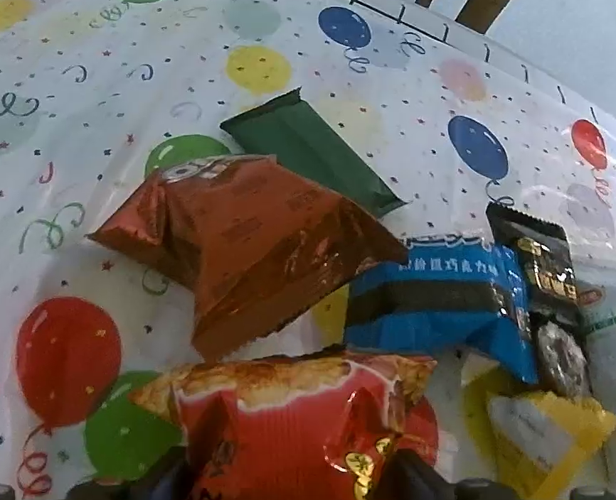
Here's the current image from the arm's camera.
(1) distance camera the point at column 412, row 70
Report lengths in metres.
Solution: 0.347 metres
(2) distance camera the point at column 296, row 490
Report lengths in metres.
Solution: 0.113 metres
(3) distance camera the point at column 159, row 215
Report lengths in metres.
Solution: 0.187 metres
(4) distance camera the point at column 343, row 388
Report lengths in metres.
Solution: 0.131 metres
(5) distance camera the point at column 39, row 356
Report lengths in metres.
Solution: 0.171 metres
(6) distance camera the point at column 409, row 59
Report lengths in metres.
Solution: 0.354 metres
